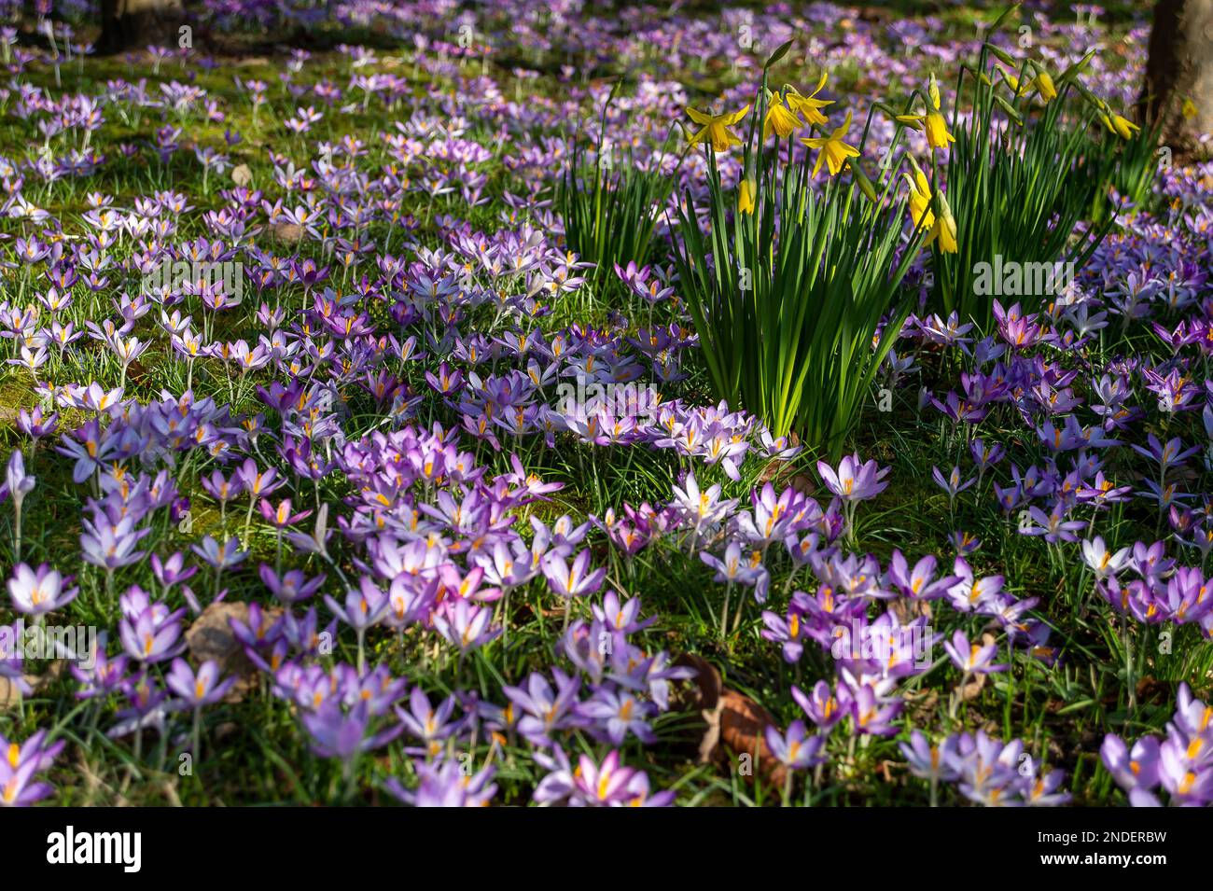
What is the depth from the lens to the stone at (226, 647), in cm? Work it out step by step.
Edges: (264, 612), (238, 701)
True size across the line of sight ≈ 16.7 cm
Apparent size = √((264 - 238)² + (701 - 612)²) = 93 px
Focal length ≈ 990 px
Depth = focal length × true size / apparent size = 990 × 16.7 / 93 = 177.8 cm
